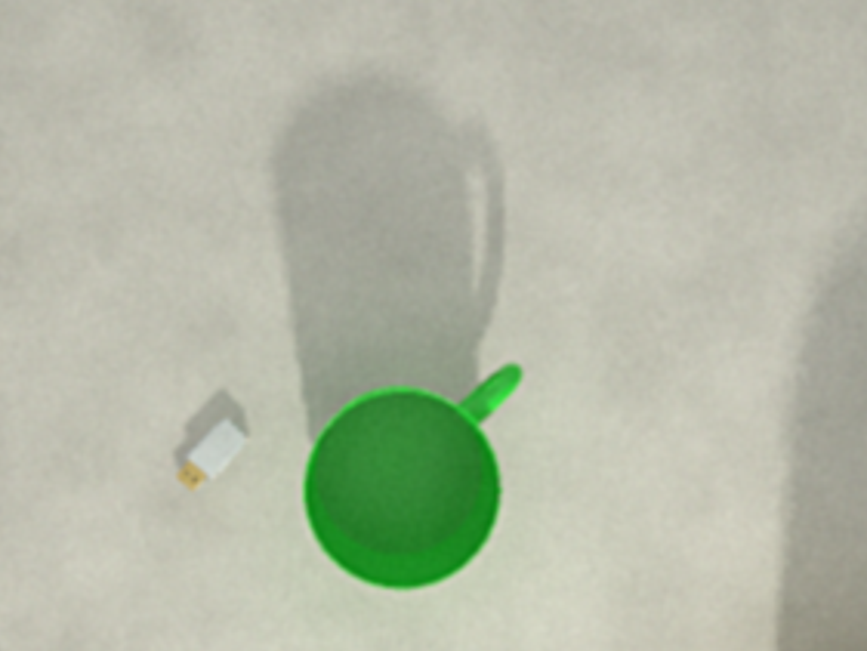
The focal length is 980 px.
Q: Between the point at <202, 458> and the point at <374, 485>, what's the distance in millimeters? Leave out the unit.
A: 89
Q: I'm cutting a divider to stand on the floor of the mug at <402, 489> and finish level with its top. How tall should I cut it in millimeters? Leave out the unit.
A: 69
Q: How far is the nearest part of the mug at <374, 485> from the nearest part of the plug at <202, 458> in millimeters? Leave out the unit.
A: 36
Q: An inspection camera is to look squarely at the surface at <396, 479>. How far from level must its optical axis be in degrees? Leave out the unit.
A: 90
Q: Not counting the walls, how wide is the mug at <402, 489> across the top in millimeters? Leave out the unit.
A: 87
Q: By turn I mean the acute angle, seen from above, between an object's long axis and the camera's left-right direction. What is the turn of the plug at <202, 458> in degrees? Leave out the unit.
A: 47
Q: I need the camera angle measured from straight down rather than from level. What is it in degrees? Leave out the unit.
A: 4
